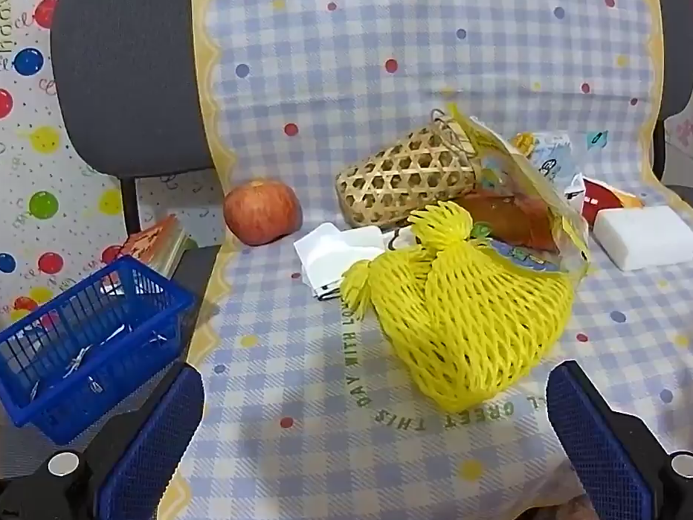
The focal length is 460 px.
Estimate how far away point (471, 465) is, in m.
0.254
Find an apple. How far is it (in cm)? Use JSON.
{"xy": [262, 210], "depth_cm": 46.9}
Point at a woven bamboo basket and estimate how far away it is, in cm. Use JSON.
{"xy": [406, 176], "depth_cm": 43.9}
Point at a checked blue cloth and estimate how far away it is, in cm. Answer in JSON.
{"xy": [443, 35], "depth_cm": 46.1}
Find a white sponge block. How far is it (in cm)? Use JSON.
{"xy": [648, 236], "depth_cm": 39.5}
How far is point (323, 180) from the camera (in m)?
0.521
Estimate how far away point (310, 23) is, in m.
0.437
